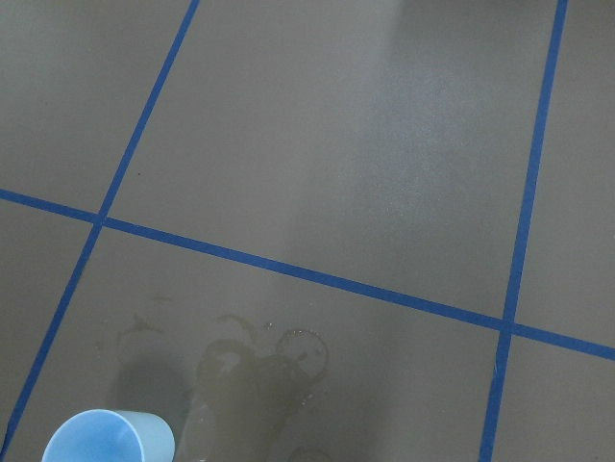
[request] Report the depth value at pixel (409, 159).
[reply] ~0.436 m
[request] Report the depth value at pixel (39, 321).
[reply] ~0.425 m
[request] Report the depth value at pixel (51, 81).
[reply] ~0.503 m
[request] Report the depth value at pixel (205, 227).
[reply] ~0.436 m
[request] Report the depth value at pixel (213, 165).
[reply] ~0.455 m
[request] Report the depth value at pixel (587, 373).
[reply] ~0.368 m
